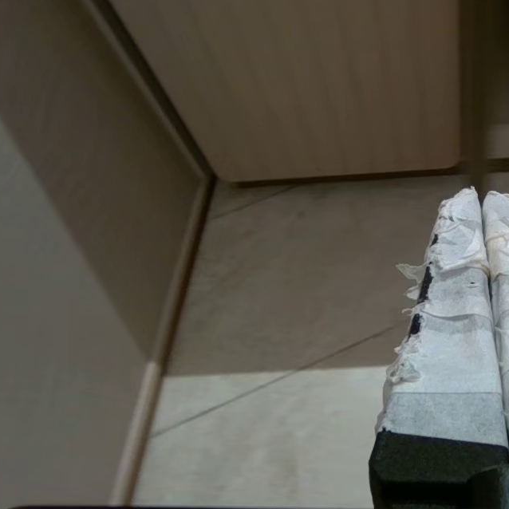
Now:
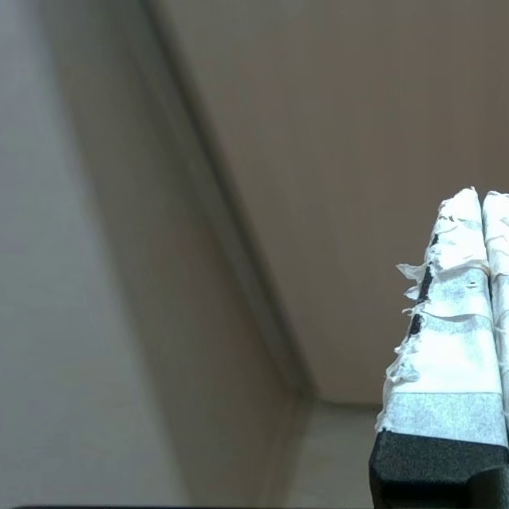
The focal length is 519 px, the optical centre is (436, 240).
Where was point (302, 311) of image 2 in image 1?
[175, 62]
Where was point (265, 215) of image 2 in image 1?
out of view
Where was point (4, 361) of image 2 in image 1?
out of view
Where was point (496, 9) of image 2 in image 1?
out of view
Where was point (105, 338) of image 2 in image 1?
out of view
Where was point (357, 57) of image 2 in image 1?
out of view
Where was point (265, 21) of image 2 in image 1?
out of view
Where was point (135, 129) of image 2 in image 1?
out of view
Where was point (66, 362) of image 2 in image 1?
out of view
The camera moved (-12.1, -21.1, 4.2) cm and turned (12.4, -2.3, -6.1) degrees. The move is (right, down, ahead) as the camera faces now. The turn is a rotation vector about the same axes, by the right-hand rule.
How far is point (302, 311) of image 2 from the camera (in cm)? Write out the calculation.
Same point in image 1: (175, 62)
Lens distortion: small
With the camera's turn undone = (175, 62) rotated by (-12.4, 2.3, 6.1) degrees = (226, 159)
Shift in y = 159 - 311 = -152 px
Pixels from centre = 159 - 240 = -81 px
Depth = (focal length · move down - pixels from centre · move ahead) / shift = (519 · (-21.1) - (-81) · 4.2) / (-152) = (-10950.9 - (-340.2)) / (-152) = -10610.7 / (-152) = 69.8 cm
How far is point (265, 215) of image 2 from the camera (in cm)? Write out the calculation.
Same point in image 1: out of view, so can't triangulate
Depth ≈ 56.5 cm
